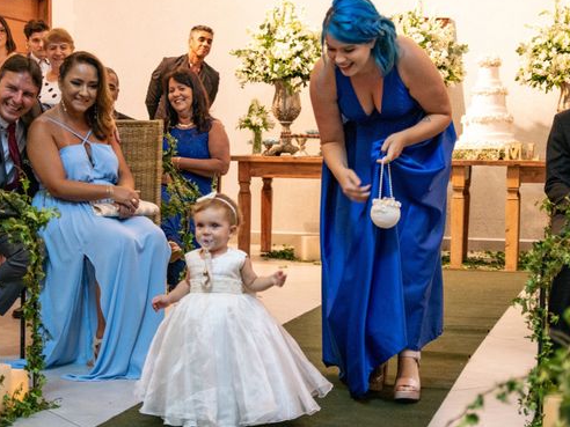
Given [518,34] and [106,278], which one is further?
[518,34]

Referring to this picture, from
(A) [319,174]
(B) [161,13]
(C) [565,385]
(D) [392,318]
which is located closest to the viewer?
(C) [565,385]

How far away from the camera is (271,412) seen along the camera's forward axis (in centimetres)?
363

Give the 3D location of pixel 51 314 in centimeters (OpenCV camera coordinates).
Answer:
(-99, 43, 479)

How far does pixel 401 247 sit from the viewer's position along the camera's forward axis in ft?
13.9

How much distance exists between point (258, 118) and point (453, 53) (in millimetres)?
1617

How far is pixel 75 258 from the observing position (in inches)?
187

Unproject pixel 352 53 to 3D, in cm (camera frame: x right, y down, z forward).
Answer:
(23, -55, 396)

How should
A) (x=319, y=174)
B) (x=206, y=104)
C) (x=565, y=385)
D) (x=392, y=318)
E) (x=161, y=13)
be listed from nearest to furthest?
(x=565, y=385) < (x=392, y=318) < (x=206, y=104) < (x=319, y=174) < (x=161, y=13)

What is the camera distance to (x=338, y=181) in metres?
4.23

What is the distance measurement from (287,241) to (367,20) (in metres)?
6.63

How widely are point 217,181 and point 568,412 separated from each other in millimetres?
5762

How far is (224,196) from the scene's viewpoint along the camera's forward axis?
12.9 feet

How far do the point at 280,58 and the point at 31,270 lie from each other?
16.4 ft

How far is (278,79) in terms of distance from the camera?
29.2 feet

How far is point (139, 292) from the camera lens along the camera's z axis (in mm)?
4741

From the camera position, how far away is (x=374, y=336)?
4.19 metres

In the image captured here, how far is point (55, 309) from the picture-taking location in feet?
15.7

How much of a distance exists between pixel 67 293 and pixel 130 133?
106cm

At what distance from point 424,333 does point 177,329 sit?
1071 mm

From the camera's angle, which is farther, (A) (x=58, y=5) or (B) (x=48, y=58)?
(A) (x=58, y=5)

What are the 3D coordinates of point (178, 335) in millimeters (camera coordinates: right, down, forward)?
(-347, 398, 3711)

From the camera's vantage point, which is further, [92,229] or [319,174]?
[319,174]
